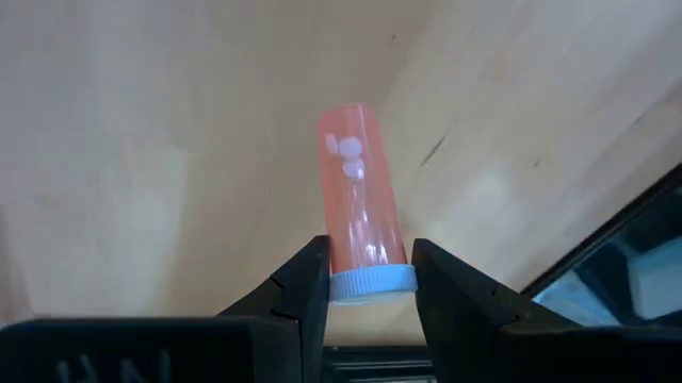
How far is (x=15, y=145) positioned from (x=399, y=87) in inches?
8.01

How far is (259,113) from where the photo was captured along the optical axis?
190mm

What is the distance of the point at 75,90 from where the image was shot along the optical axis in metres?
0.163

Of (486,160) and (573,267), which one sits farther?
(573,267)

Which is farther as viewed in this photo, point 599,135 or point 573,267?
point 573,267

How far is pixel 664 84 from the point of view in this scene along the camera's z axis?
0.766ft

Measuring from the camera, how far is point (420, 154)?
23.5 cm

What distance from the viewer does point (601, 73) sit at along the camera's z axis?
217mm

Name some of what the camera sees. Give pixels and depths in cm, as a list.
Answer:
- small pink bottle [358,186]: 10.7 cm

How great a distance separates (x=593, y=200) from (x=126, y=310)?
0.426m

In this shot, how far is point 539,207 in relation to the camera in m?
0.308

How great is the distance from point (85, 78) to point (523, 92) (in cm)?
24.0

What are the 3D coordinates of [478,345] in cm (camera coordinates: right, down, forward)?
(2.5, 2.8, 6.4)

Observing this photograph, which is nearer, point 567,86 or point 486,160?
point 567,86

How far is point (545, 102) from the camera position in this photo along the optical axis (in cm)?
22.4

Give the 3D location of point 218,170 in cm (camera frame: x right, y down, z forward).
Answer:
(-7.6, -1.4, 21.1)

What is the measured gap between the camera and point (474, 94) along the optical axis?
0.209m

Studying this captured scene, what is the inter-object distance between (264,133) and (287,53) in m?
0.048
